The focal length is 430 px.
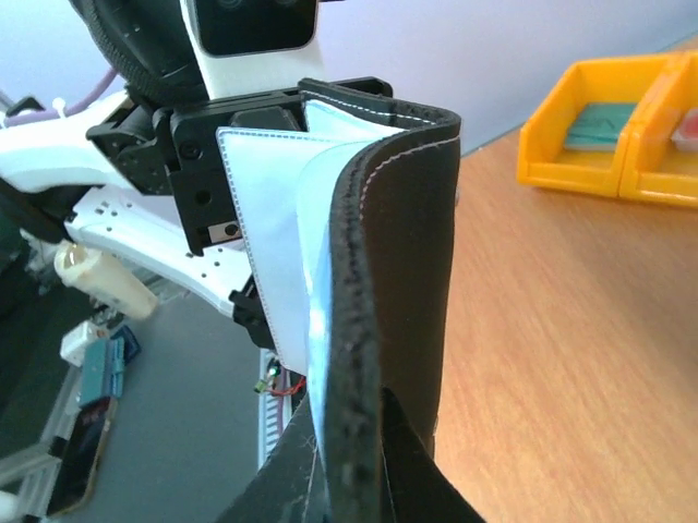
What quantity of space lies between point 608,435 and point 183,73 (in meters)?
0.402

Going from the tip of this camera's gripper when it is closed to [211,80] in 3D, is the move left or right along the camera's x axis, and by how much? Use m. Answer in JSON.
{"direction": "left", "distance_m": 0.051}

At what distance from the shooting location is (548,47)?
65.4 cm

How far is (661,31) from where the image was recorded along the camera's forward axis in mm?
661

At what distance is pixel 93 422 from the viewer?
2.185 ft

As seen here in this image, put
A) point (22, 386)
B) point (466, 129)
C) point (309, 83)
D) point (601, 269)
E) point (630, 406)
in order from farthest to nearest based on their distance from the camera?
point (22, 386) > point (466, 129) > point (601, 269) > point (630, 406) > point (309, 83)

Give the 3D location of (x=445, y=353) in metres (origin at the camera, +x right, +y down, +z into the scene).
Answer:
(0.108, 0.104, 0.467)

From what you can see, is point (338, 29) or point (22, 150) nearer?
point (22, 150)

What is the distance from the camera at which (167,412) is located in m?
0.618

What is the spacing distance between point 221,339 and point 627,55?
2.583ft

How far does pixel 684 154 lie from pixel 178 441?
712 mm

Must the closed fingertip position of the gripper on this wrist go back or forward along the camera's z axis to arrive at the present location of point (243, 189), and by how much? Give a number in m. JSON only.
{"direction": "forward", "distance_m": 0.048}

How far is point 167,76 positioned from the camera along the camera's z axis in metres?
0.207

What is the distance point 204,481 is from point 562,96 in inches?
25.72

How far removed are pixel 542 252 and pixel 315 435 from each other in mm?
480

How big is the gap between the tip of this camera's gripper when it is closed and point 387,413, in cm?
2.1

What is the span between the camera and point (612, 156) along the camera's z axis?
52.3 cm

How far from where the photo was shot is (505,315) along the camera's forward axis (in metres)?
0.461

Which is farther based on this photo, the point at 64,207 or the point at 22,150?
the point at 64,207

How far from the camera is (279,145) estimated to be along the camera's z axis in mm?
132

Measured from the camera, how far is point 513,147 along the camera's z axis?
62.5cm

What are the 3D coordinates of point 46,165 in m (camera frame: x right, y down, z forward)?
(-0.251, -0.078, 0.355)

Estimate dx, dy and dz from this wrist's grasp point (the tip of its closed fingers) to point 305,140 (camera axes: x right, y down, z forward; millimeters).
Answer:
(-13, -69, 33)

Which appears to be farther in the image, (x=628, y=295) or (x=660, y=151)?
(x=660, y=151)

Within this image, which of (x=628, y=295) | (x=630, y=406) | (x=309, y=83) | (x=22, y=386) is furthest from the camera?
(x=22, y=386)

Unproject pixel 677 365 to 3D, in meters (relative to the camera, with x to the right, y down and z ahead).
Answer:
(0.277, 0.090, 0.354)

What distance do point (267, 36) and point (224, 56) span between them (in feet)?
0.055
